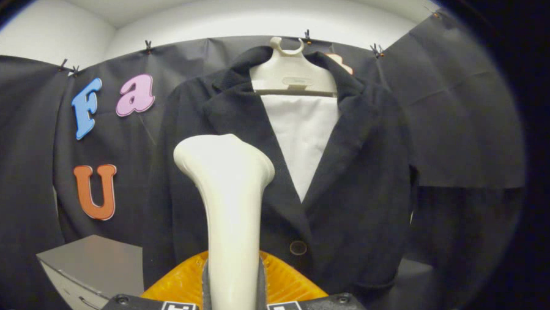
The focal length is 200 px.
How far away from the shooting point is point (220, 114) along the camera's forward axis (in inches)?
9.36

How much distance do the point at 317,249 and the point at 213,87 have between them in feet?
0.942

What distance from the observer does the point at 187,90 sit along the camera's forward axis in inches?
10.81

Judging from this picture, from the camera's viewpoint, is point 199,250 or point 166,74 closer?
point 199,250

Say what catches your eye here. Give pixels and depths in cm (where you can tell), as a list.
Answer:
- dark jacket [360, 195]: 23.9 cm
- white hanger [292, 75]
- steamer [231, 243]: 9.8 cm
- white shirt [302, 138]: 25.4 cm
- grey cabinet [96, 268]: 25.8 cm

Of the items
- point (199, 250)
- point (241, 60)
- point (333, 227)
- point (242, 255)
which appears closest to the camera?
point (242, 255)

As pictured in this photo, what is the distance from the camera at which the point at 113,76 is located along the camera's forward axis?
65.4cm

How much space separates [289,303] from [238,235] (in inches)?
2.15

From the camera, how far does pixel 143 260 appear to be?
19.0 cm

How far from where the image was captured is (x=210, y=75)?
0.924ft

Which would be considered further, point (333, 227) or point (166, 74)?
point (166, 74)

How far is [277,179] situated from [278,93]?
0.150m

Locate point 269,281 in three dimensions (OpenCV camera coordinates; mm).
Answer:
(1, 80, 89)

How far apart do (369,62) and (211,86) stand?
943 millimetres

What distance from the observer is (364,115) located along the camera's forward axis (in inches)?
9.79

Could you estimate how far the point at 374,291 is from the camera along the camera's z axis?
0.653 ft

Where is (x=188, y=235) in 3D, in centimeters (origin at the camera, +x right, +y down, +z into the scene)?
(-10.1, 11.1, 20.2)

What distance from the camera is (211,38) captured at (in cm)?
75.0
